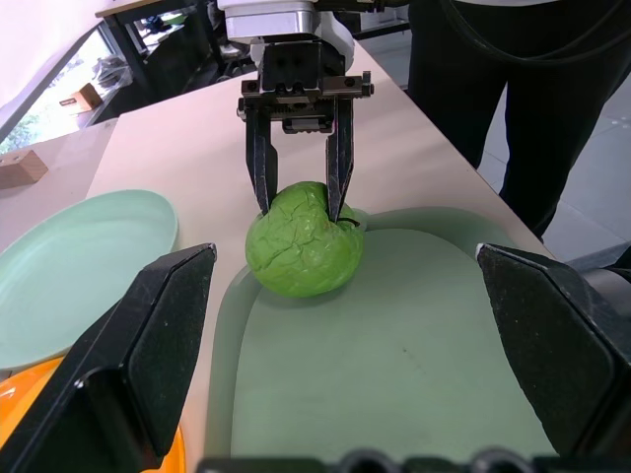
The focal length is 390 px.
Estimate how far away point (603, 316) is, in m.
0.066
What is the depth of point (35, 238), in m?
0.402
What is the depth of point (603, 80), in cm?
50.1
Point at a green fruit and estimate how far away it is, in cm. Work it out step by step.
Pixel: (301, 255)
Edges: (270, 207), (336, 287)
Span in the image = √((336 - 270)² + (287 - 207)²) = 104 px
Actual span ≈ 6.4 cm
Depth = focal length × actual span / span in the image = 390 × 6.4 / 104 = 24.0 cm
